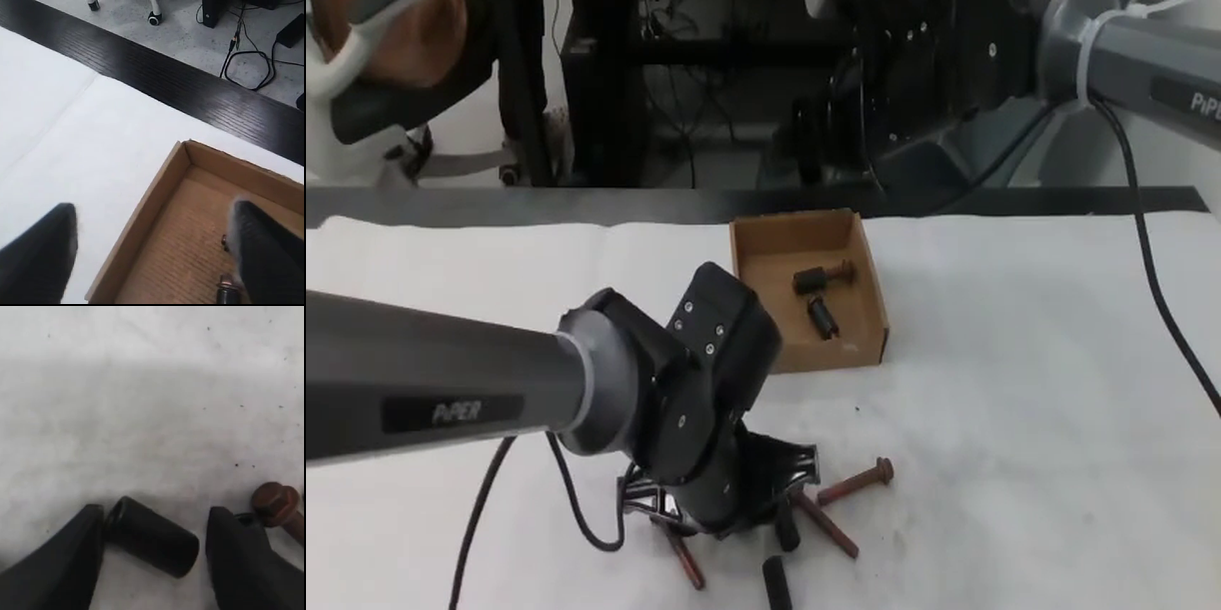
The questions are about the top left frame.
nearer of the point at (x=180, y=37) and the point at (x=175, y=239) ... point at (x=175, y=239)
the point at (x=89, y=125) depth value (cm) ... 37
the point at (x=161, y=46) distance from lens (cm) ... 146
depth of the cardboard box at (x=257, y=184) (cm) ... 28
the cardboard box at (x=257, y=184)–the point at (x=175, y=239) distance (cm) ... 9
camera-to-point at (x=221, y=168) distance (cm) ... 29
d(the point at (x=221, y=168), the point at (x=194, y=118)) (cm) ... 8
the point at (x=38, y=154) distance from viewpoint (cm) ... 36
